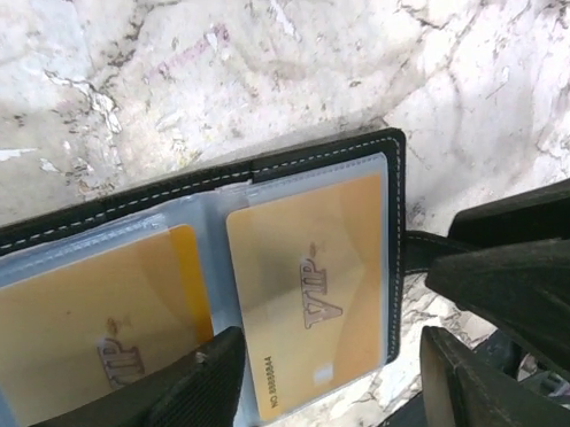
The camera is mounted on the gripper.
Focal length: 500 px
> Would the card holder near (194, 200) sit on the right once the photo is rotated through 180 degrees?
yes
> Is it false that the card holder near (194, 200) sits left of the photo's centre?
no
